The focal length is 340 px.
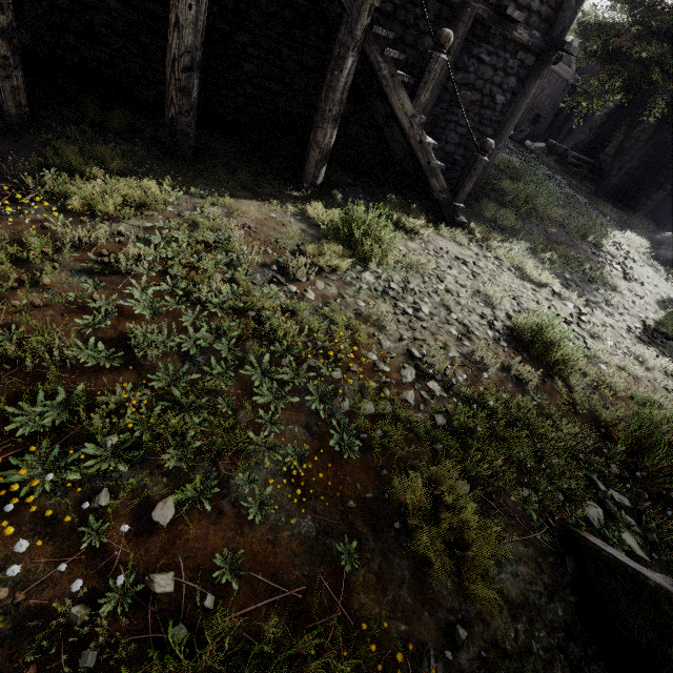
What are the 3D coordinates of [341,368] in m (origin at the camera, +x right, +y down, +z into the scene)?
(0.05, 0.35, 3.66)

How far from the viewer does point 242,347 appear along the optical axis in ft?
11.2

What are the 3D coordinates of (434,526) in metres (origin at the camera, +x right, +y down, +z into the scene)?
(0.76, 1.46, 2.59)

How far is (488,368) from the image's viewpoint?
181 inches

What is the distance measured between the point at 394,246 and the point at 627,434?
4.28 meters

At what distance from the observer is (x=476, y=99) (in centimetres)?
827

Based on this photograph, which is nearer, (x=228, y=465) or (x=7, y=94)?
(x=228, y=465)

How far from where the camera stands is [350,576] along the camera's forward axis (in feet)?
7.60

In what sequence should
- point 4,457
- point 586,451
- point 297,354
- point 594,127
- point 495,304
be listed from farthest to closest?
1. point 594,127
2. point 495,304
3. point 586,451
4. point 297,354
5. point 4,457

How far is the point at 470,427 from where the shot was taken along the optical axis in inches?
141

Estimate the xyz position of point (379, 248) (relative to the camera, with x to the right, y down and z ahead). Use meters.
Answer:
(0.74, -1.54, 5.88)

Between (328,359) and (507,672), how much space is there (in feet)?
8.87

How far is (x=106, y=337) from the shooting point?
2.98 m

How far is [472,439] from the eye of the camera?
141 inches

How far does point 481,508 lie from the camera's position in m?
3.03

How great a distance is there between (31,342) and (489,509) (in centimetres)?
410

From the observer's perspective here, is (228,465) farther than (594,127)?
No

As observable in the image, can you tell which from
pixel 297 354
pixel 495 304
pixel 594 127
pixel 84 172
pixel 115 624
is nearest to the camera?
pixel 115 624

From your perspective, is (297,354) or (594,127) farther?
(594,127)

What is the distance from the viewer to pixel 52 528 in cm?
198

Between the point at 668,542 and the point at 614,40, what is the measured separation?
19.1 m

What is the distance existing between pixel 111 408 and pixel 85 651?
4.54 feet

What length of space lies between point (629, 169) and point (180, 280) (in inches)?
1097
